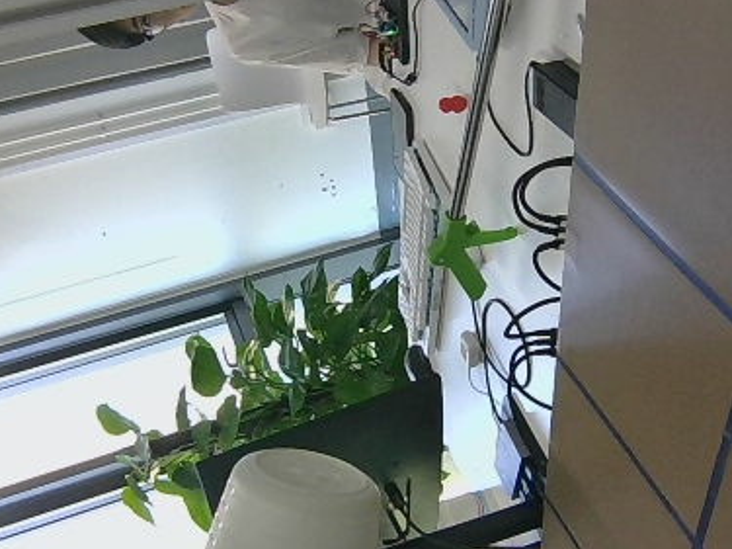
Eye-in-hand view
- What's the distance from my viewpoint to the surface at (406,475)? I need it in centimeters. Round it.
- Maybe 123 centimeters.
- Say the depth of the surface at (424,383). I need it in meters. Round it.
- Its depth is about 1.12 meters.
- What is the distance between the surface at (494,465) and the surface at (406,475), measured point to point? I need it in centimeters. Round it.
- Approximately 23 centimeters.
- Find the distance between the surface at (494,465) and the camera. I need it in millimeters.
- Looks like 1402 millimeters.
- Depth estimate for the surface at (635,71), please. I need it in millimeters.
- Close to 628 millimeters.
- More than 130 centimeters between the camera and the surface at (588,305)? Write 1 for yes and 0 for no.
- 0
